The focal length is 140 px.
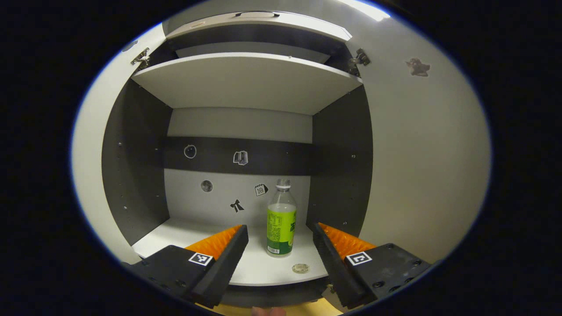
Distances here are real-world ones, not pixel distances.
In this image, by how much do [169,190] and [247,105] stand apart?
0.412 metres

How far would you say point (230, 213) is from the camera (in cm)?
40.2

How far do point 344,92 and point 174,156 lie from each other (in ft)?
1.744

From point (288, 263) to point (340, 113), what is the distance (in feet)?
1.393

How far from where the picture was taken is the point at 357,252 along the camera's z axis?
0.074 meters

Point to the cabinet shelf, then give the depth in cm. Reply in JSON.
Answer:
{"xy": [192, 230], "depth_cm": 33.0}

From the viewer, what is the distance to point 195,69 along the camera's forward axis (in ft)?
0.595

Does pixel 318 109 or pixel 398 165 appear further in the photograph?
pixel 318 109

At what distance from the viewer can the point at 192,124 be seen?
0.376 m

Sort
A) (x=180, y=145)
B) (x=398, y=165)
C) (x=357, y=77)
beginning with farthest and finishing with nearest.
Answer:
(x=180, y=145) → (x=357, y=77) → (x=398, y=165)

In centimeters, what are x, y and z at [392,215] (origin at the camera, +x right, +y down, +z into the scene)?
(15.4, 8.7, 13.1)

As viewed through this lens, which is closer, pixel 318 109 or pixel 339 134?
pixel 339 134

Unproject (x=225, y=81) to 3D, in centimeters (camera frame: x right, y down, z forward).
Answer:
(-12.1, -19.8, 25.2)

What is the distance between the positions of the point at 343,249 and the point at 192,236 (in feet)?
1.368

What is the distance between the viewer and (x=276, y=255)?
25.8cm

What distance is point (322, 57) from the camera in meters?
0.324

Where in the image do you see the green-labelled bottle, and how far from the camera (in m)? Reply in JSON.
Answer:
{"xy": [281, 219], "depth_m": 0.253}

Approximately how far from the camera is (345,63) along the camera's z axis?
0.771ft

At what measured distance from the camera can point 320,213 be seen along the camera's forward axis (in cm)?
35.8
